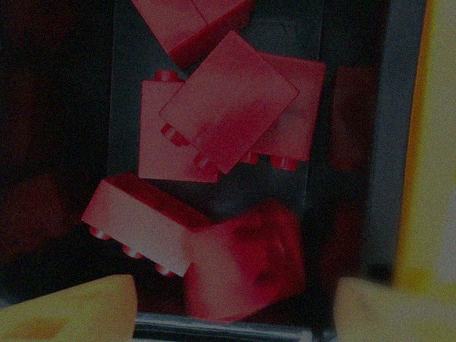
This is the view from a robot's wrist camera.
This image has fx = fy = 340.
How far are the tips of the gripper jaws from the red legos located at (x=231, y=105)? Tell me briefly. Right now, the red legos located at (x=231, y=105) is 6.0 cm from the gripper tips.
